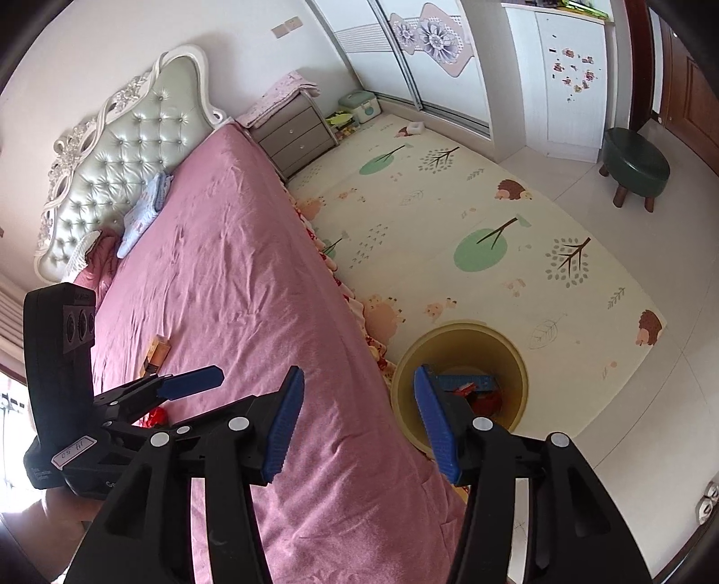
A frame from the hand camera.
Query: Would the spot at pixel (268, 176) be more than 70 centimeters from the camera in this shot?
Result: Yes
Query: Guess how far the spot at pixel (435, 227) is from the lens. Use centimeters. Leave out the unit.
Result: 100.4
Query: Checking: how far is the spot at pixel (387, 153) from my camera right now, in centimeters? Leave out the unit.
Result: 133.2
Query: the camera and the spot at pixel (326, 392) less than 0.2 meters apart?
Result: No
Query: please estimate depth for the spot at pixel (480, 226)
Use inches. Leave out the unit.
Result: 36.5
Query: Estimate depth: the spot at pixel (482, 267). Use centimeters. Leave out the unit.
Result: 86.1
